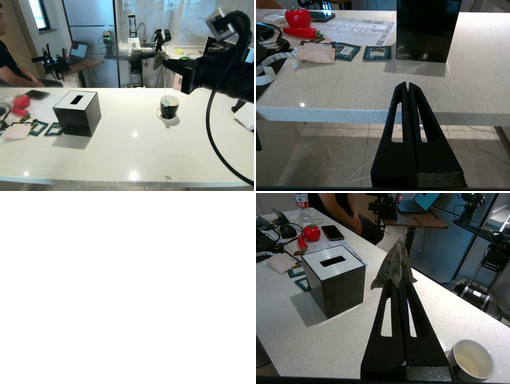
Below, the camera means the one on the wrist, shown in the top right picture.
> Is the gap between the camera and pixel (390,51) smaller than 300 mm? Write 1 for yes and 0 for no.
0
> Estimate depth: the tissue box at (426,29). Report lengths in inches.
The camera sees the tissue box at (426,29) at a depth of 15.8 in.
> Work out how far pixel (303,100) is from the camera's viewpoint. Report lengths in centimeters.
Looking through the camera, pixel (303,100) is about 36.0 cm away.
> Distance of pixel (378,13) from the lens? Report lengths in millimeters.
Looking through the camera, pixel (378,13) is about 763 mm away.
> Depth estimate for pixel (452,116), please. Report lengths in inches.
Looking through the camera, pixel (452,116) is about 12.8 in away.
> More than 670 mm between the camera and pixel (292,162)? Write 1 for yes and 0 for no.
1
